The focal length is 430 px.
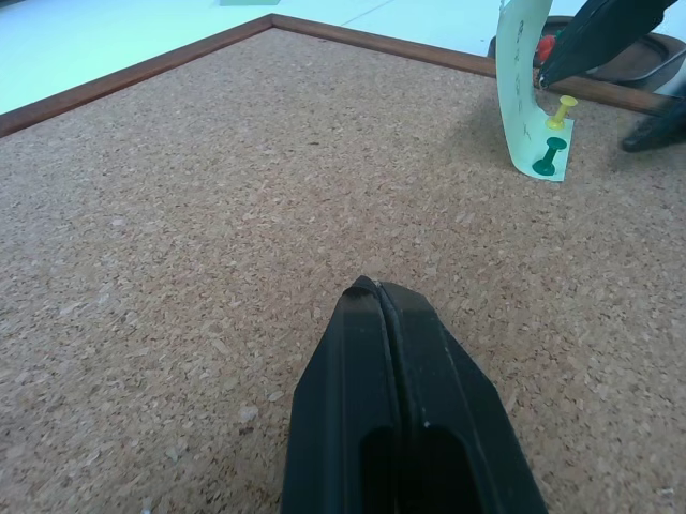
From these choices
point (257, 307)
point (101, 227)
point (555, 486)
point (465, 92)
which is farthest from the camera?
point (465, 92)

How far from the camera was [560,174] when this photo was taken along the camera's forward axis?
0.152 metres

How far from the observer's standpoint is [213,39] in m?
0.263

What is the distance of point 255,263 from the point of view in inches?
4.93

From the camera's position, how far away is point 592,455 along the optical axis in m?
0.085

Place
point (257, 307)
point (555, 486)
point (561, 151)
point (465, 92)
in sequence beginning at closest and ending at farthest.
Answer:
point (555, 486) → point (257, 307) → point (561, 151) → point (465, 92)

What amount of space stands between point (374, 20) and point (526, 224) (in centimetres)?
25.5

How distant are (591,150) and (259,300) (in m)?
0.140

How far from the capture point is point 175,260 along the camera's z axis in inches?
5.00

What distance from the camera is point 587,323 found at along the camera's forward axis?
0.351 ft

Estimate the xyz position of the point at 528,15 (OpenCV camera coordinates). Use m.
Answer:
(0.062, -0.081, 0.138)

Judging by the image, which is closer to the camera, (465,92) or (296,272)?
(296,272)

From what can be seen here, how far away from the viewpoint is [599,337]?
10.4 cm

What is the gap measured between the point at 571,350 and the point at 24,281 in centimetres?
15.2

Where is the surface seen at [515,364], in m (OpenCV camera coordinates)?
(0.041, 0.025, 0.100)

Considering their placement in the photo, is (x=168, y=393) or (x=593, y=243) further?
(x=593, y=243)

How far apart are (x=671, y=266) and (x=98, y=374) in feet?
0.514

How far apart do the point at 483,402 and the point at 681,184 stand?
136 mm

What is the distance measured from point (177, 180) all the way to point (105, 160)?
0.123 feet

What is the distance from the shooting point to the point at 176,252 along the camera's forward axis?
13.0 cm

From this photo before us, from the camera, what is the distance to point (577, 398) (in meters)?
0.093

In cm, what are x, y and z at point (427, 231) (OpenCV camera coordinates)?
(2.7, -0.9, 13.3)

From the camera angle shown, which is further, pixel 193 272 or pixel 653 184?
pixel 653 184
